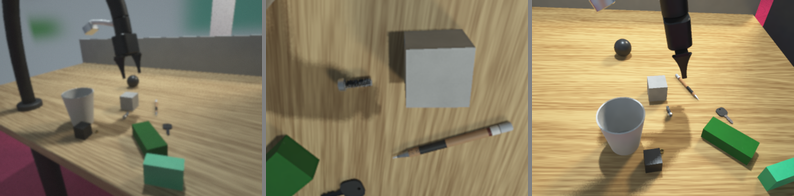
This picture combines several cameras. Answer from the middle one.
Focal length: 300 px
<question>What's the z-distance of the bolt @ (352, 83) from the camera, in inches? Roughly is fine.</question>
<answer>11</answer>
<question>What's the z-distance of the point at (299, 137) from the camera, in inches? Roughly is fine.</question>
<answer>12</answer>
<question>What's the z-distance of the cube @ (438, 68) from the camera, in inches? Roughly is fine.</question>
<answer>9</answer>
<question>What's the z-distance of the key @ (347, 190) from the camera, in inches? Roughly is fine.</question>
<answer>13</answer>
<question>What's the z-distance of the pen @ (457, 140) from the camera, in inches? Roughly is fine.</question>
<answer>12</answer>
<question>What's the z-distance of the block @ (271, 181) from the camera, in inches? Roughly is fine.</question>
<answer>12</answer>
